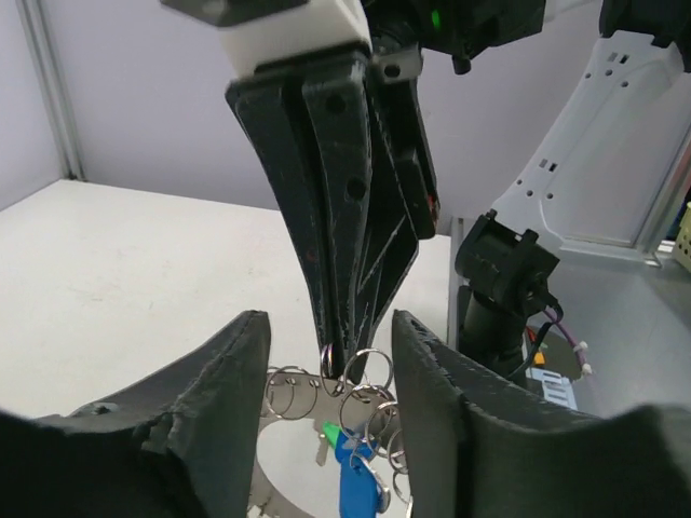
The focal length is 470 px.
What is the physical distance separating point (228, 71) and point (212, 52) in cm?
3.8

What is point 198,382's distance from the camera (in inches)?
3.41

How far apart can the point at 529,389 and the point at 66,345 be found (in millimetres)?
502

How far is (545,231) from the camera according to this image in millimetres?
445

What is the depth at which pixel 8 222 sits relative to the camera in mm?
715

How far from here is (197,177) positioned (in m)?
0.861

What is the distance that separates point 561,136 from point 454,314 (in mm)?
247

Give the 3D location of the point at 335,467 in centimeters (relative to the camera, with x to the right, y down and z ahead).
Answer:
(-0.9, 17.7, 39.6)

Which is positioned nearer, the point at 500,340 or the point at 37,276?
the point at 500,340

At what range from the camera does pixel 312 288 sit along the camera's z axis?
209 mm

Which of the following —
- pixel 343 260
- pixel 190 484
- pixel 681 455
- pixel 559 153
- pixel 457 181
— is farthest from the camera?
pixel 457 181

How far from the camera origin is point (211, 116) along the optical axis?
2.609ft

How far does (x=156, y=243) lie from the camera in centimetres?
69.1

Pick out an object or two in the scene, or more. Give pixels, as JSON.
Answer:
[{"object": "blue tag", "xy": [357, 489]}]

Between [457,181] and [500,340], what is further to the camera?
[457,181]

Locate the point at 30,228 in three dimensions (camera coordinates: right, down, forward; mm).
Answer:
(-487, -48, 708)

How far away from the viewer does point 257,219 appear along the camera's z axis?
0.772m

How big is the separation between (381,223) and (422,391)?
5.32 inches
